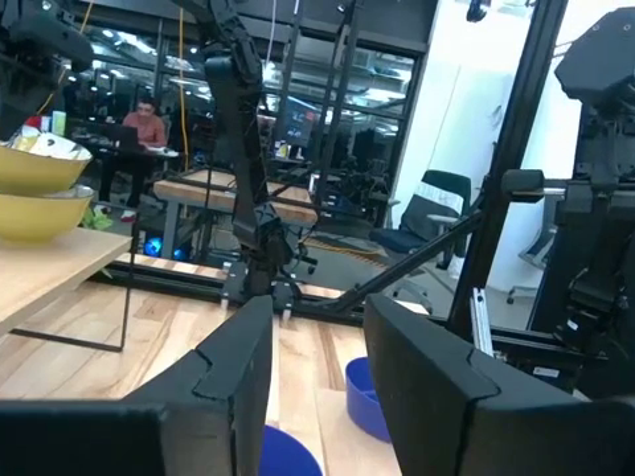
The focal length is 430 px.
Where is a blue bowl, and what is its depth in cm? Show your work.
Position in the image: (361, 398)
Edge pixels: (350, 361), (371, 435)
Apparent size = sqrt((371 - 350)^2 + (435 - 361)^2) = 77 px
Real size: about 9.2 cm
Depth = focal length * real size / apparent size = 430 * 9.2 / 77 = 51.4 cm
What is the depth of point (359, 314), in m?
0.792
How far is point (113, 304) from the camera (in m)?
0.684
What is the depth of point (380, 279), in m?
0.781
